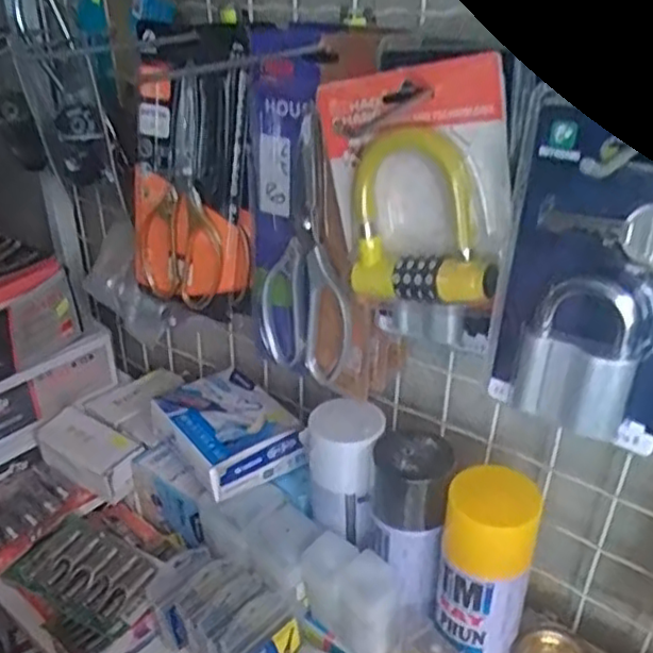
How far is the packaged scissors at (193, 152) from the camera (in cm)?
59.6
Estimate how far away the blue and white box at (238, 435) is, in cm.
68.6
